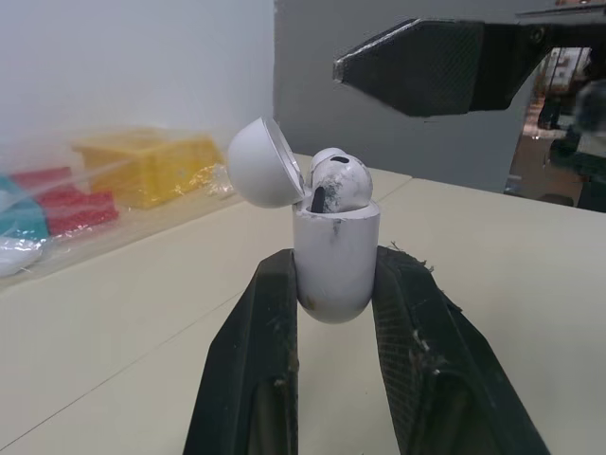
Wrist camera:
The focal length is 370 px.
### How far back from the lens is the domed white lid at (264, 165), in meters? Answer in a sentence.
Along the camera's viewing axis, the domed white lid at (264, 165) is 0.079 meters out.

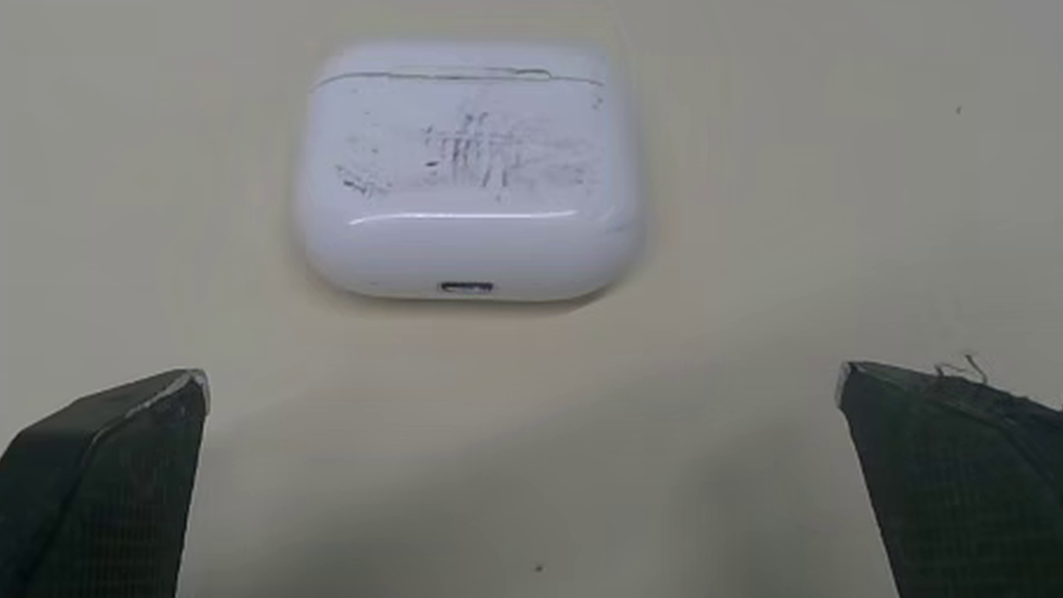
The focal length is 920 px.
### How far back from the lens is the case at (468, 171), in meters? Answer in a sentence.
Along the camera's viewing axis, the case at (468, 171) is 0.123 meters out.

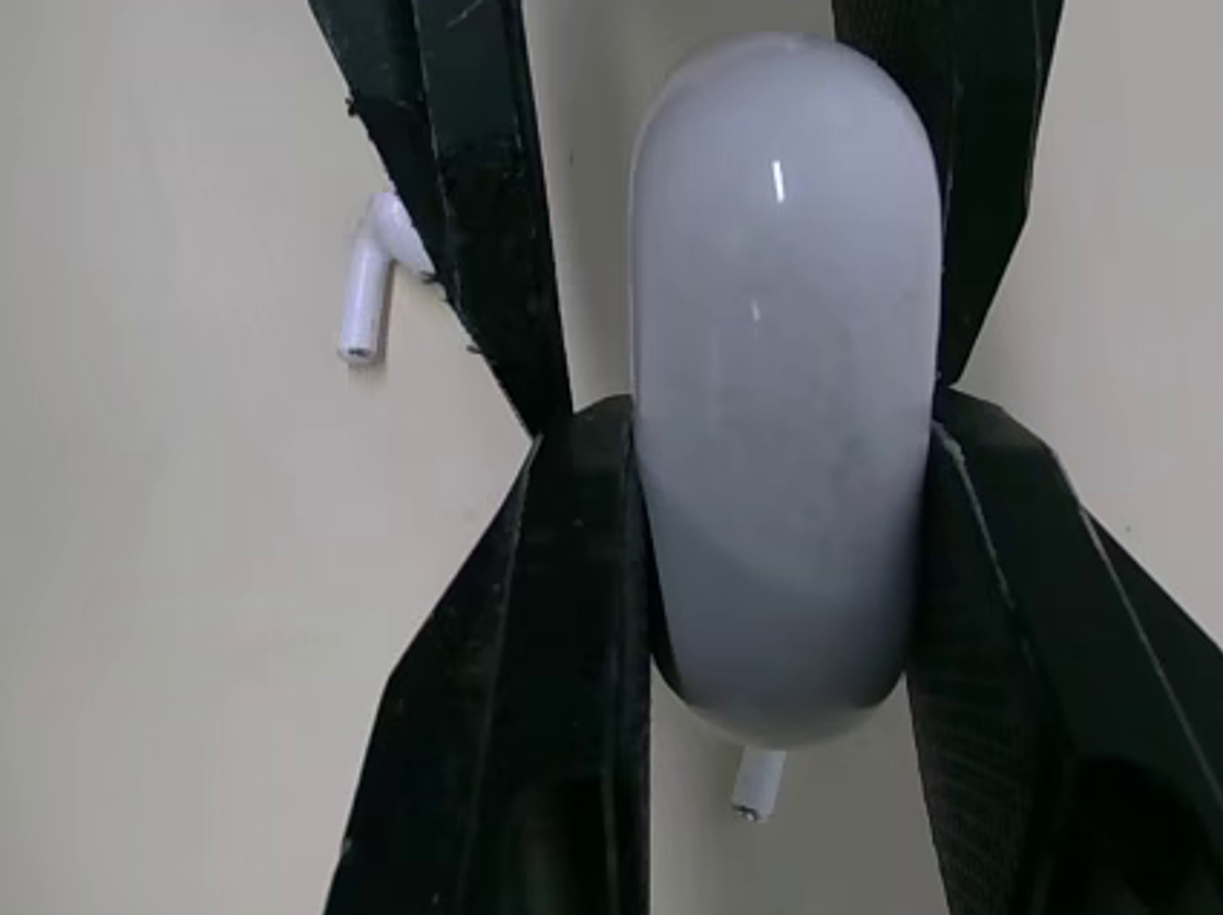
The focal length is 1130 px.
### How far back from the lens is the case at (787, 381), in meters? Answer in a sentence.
Along the camera's viewing axis, the case at (787, 381) is 0.072 meters out.

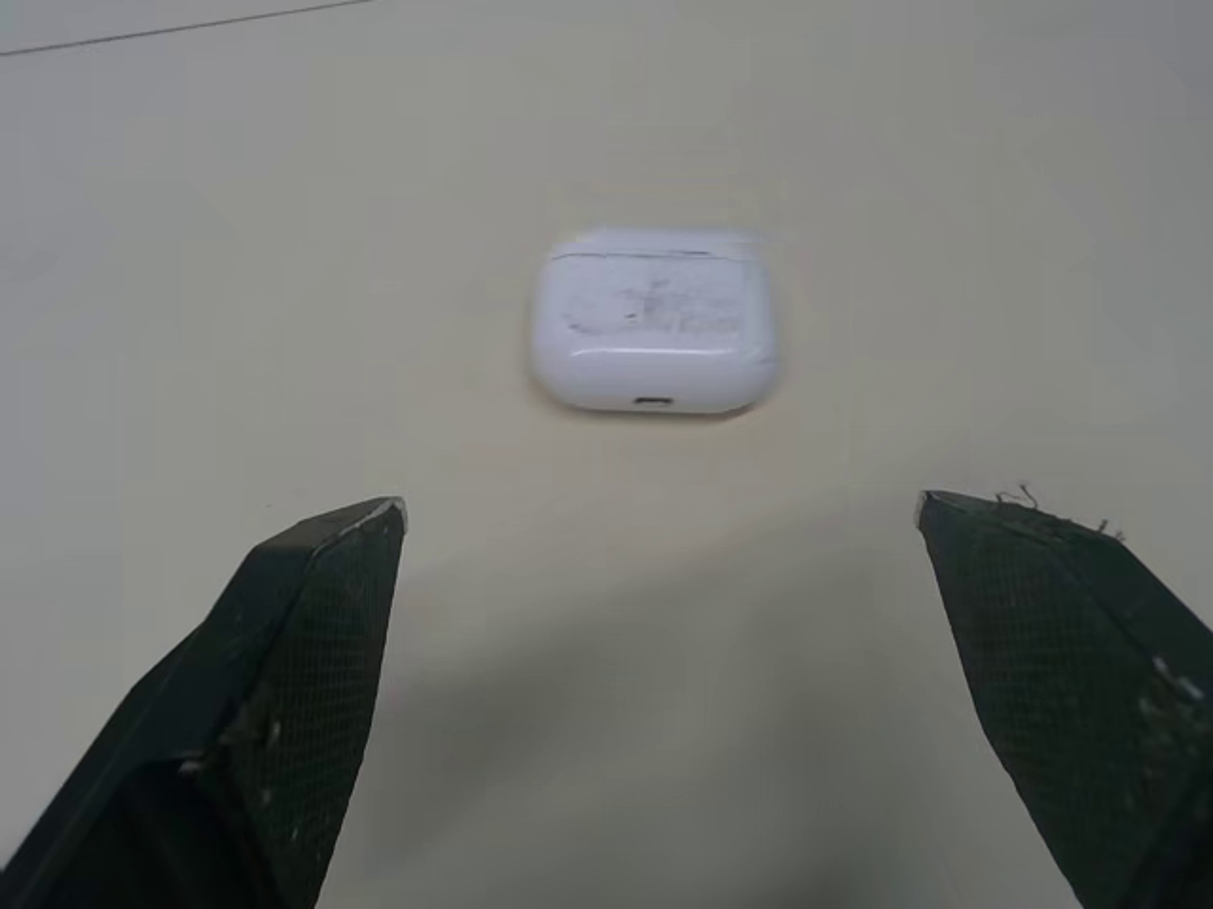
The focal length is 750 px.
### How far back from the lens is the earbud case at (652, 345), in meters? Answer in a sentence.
Along the camera's viewing axis, the earbud case at (652, 345) is 0.141 meters out.

